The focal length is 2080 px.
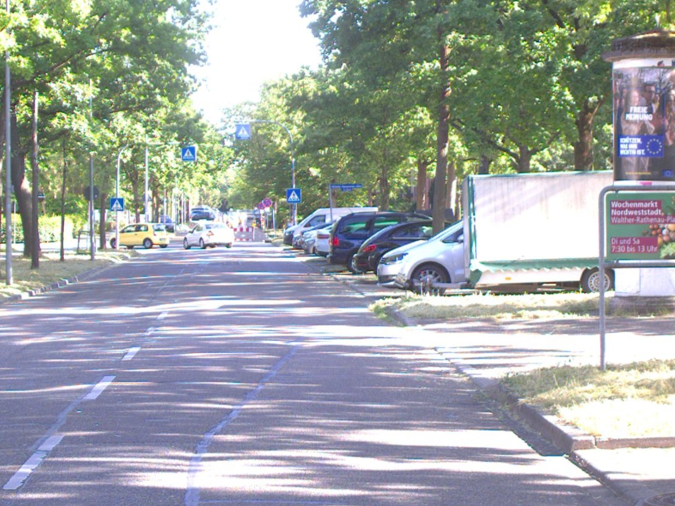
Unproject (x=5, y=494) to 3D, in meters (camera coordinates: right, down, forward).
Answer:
(-1.88, 1.36, 11.70)

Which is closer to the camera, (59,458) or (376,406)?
(59,458)

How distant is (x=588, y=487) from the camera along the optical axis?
12.6 metres

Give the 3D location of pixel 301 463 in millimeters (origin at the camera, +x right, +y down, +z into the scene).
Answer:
(-229, 1342, 13298)

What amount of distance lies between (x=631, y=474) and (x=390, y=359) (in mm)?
10457

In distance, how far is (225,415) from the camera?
16.4 m

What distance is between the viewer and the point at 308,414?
16.5 m

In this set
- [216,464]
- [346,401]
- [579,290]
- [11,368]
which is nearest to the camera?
[216,464]

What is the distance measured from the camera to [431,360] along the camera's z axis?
23.5 m

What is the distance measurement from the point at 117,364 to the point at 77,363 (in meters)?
0.57

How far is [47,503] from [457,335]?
16.3 meters

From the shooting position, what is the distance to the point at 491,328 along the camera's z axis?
95.1 ft

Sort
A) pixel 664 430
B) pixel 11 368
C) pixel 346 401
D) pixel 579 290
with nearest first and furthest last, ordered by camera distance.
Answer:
pixel 664 430, pixel 346 401, pixel 11 368, pixel 579 290

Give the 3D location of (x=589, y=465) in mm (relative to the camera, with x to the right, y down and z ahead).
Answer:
(1667, 1395, 13779)

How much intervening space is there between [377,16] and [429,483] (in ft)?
133

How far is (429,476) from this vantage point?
1291 centimetres

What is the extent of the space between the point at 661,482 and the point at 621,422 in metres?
1.91

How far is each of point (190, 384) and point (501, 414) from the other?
3655mm

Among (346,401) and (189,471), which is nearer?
(189,471)

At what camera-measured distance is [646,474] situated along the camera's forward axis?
42.7 ft

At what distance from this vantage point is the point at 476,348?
83.4 feet

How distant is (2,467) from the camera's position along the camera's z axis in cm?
1309
